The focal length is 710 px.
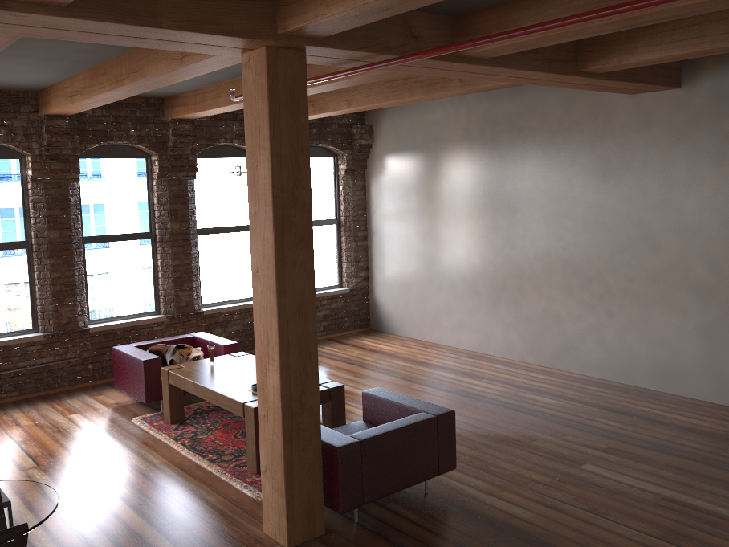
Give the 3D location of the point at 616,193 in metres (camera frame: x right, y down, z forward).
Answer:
(2.70, -0.85, 7.63)

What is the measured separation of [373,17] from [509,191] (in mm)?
5343

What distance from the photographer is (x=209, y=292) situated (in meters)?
9.49

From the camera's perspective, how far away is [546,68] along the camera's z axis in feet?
18.3

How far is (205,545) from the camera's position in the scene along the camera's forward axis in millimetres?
4577

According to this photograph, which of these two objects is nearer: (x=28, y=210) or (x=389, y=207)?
(x=28, y=210)

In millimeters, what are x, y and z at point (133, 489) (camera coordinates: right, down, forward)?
(-1758, 1642, 5459)

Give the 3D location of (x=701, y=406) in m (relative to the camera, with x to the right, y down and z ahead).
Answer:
(3.27, 1.28, 6.99)

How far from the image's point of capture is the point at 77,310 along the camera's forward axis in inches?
325

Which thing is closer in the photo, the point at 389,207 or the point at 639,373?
the point at 639,373

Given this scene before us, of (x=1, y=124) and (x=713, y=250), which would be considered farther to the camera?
(x=1, y=124)

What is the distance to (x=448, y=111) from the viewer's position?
9.36 metres

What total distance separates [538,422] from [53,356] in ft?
17.6

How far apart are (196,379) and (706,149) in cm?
528

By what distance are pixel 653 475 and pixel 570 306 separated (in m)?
3.02

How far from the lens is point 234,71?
6880 millimetres

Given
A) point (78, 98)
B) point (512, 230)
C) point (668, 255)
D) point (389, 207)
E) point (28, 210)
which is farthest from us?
point (389, 207)

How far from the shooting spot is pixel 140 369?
23.3 ft

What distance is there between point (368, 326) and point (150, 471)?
5.64 m

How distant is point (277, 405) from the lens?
14.5 ft

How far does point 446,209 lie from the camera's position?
958cm

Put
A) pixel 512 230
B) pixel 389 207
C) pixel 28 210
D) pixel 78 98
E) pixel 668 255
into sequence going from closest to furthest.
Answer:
pixel 78 98 < pixel 668 255 < pixel 28 210 < pixel 512 230 < pixel 389 207

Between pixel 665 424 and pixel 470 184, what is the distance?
392 cm
